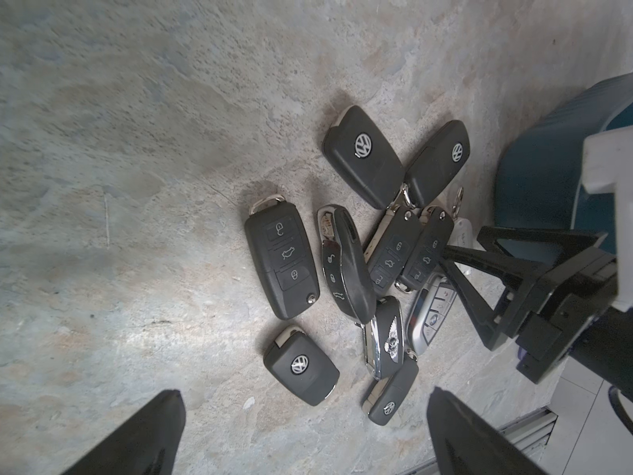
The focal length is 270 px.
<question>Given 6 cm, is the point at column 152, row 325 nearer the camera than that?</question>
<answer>No</answer>
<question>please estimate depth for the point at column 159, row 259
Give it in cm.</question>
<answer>12.9 cm</answer>
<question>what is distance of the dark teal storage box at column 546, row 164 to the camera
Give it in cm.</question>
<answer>22.7 cm</answer>
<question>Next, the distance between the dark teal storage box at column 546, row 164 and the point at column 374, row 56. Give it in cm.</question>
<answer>17.0 cm</answer>
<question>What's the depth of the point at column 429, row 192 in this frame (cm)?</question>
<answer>19.9 cm</answer>
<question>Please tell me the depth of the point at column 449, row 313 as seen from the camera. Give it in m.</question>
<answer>0.281 m</answer>
